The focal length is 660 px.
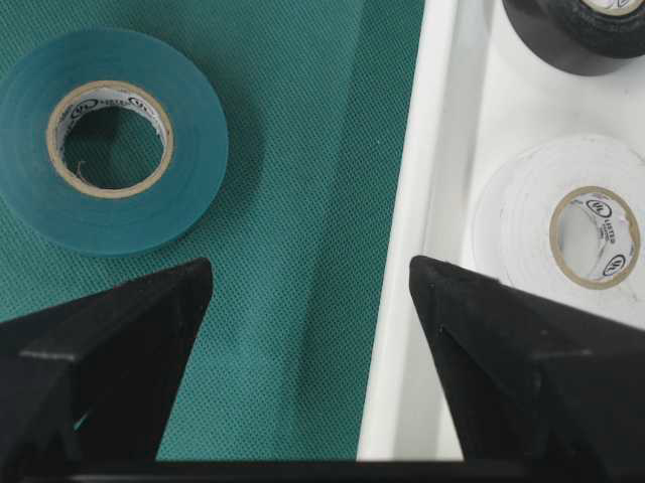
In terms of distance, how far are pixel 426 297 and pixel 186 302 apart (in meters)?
0.053

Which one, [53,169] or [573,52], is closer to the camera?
[53,169]

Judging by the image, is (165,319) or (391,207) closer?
(165,319)

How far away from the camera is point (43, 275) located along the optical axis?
0.679 ft

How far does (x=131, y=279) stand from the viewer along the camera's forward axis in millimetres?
213

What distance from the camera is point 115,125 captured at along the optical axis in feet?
0.715

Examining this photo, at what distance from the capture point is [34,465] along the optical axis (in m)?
0.081

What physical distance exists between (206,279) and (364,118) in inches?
4.32

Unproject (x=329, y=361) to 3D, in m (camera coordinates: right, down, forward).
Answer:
(0.004, 0.038, 0.226)

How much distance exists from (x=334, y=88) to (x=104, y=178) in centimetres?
8.7

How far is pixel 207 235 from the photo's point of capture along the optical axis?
22.1cm

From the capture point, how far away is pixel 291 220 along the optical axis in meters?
0.228

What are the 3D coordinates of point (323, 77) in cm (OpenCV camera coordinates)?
(0.2, -6.3, 23.7)

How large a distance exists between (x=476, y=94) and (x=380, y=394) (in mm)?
125

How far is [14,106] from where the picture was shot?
0.636 feet

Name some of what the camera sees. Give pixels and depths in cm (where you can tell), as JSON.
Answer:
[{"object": "white tape", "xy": [525, 210], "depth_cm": 22.6}, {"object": "teal tape", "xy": [111, 210], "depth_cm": 19.7}, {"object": "white case", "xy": [433, 202]}]

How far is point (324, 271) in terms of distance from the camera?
0.750 feet

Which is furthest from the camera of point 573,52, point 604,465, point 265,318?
point 573,52
